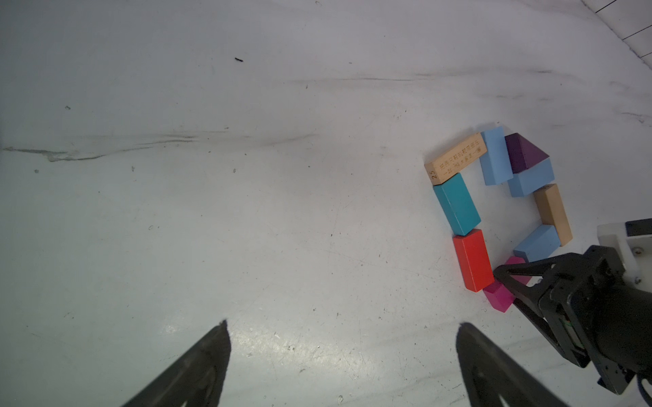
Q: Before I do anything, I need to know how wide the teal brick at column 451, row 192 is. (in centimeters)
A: 3.3 cm
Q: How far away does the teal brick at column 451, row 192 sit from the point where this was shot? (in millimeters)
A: 245 mm
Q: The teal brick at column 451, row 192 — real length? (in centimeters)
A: 6.0 cm
